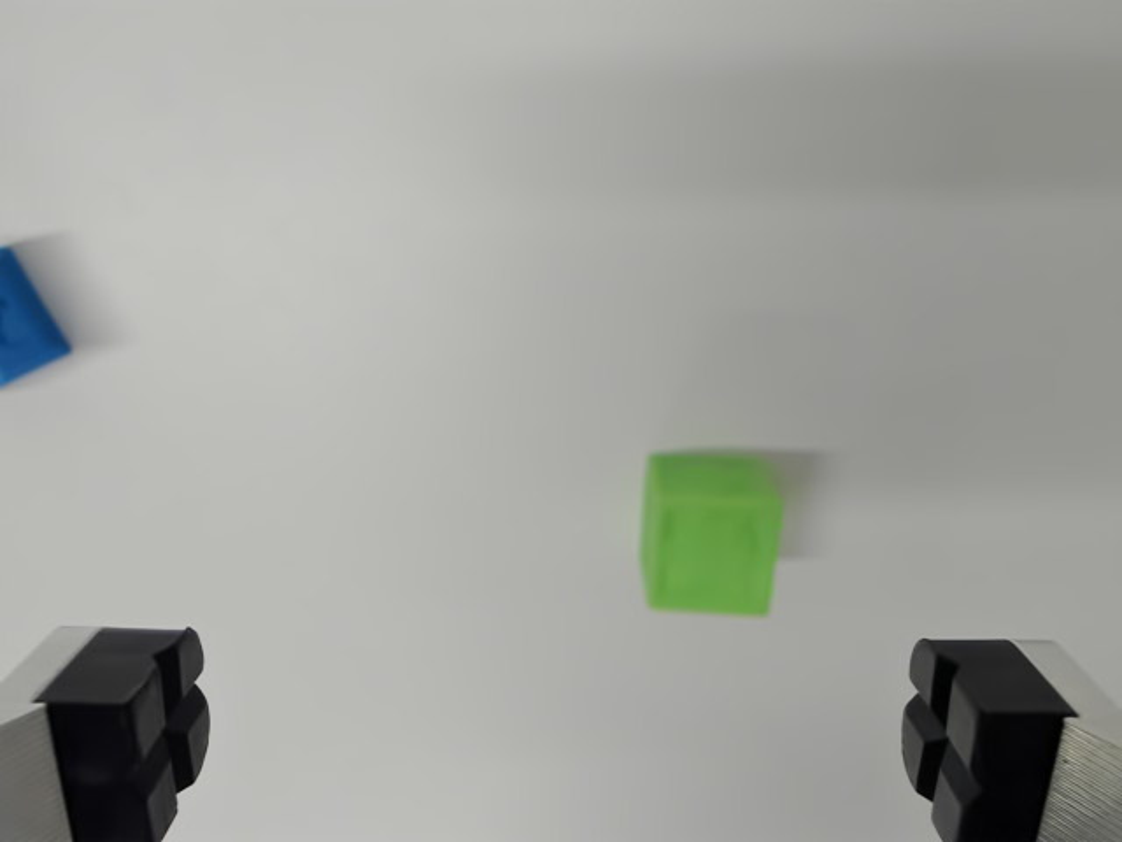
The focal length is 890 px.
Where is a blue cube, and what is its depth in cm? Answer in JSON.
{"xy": [27, 320], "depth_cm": 38.7}
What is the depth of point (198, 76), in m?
0.372
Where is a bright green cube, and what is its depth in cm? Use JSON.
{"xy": [710, 532], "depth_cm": 37.9}
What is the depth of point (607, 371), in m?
0.410
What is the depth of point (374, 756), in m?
0.473
